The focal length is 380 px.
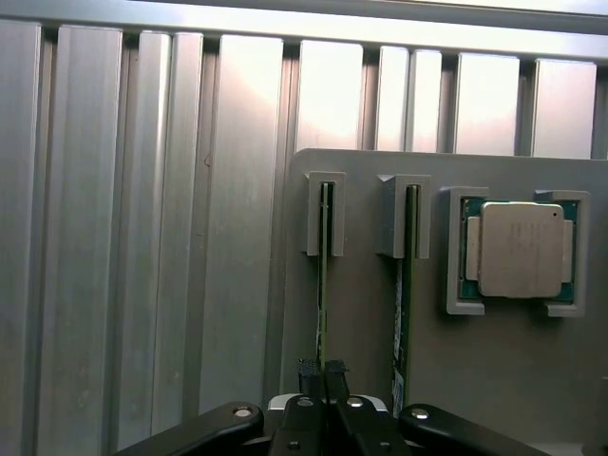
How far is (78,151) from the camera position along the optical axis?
0.601ft

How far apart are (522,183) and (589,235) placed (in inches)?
1.64

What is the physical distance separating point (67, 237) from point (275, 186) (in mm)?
105

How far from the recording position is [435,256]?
0.586 feet

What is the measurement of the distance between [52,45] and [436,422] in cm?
23.1

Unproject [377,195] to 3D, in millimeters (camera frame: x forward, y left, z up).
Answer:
(180, -36, 18)

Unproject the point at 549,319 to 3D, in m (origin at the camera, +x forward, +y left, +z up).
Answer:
(0.181, -0.121, -0.043)

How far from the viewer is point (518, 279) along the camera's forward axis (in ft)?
0.55

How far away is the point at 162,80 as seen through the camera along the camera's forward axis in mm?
185

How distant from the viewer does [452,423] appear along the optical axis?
89 mm

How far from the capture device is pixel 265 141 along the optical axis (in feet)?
0.61

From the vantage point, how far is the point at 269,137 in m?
0.19

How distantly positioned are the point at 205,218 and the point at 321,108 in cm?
7.9

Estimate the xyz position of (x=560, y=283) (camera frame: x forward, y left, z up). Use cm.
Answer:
(16.8, -11.7, -2.3)

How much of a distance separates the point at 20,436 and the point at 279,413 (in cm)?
16.8

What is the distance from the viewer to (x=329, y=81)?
18.6 cm

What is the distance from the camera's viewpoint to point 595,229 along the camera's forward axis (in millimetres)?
182

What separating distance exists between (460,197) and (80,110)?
18.7 cm
